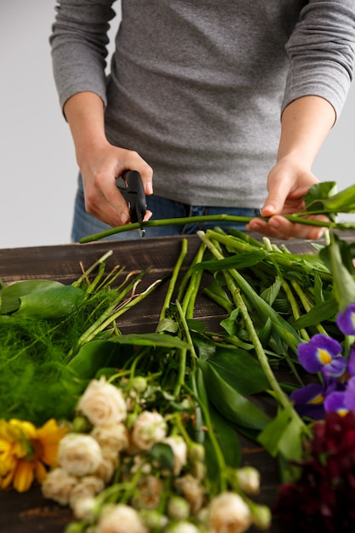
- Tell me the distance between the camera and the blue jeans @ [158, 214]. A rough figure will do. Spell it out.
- one hundred fifty centimetres
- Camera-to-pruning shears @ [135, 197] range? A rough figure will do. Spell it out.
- one hundred eleven centimetres
